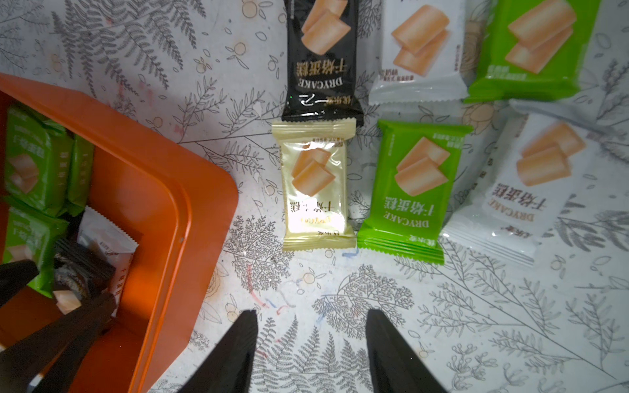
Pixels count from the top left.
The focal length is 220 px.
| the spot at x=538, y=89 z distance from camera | 12.0 centimeters |
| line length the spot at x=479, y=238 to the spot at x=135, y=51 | 27.9 centimeters |
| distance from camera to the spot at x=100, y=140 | 12.4 centimeters |
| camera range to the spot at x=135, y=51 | 17.3 centimeters |
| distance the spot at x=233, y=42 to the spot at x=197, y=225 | 12.2 centimeters |
